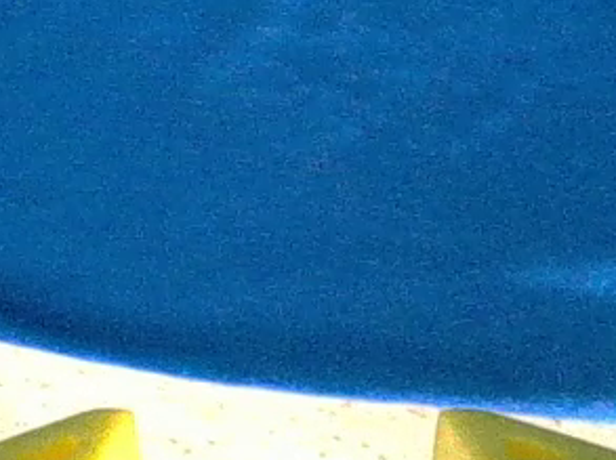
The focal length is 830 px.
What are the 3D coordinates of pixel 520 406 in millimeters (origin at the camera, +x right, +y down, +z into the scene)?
(60, 49, 241)

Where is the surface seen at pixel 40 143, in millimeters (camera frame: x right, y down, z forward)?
(-103, -33, 313)

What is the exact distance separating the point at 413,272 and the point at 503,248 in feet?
0.09

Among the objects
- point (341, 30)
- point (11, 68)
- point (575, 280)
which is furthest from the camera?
point (11, 68)

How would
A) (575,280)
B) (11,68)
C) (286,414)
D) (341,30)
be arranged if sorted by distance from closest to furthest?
(575,280)
(341,30)
(286,414)
(11,68)

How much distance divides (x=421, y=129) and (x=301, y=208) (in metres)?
0.05

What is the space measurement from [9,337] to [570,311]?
0.701ft

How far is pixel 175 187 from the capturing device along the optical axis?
0.942 feet

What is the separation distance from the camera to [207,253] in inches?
11.15

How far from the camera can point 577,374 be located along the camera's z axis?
233mm

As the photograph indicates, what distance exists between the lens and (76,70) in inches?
11.92

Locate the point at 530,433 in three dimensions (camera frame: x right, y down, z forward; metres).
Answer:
(0.022, 0.020, 0.086)

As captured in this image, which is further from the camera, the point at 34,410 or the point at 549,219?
the point at 34,410

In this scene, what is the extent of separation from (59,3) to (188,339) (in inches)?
5.34

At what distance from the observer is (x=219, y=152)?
0.911ft

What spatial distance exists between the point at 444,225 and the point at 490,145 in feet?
0.09

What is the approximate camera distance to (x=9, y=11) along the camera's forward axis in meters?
0.32

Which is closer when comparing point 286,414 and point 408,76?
point 408,76

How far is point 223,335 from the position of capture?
0.927 feet

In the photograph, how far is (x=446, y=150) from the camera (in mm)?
243

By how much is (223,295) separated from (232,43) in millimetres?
85

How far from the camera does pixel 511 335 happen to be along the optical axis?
24.0 cm

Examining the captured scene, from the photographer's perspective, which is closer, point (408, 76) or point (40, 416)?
point (408, 76)
